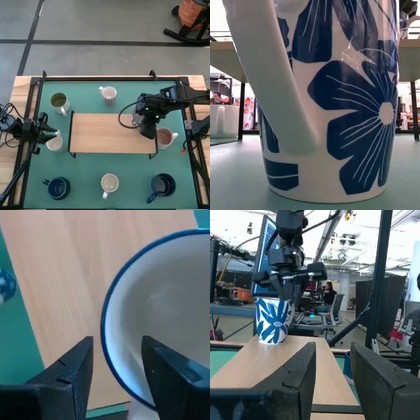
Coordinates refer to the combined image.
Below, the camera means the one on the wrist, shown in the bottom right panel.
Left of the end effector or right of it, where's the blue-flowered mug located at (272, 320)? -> Pretty sure it's left.
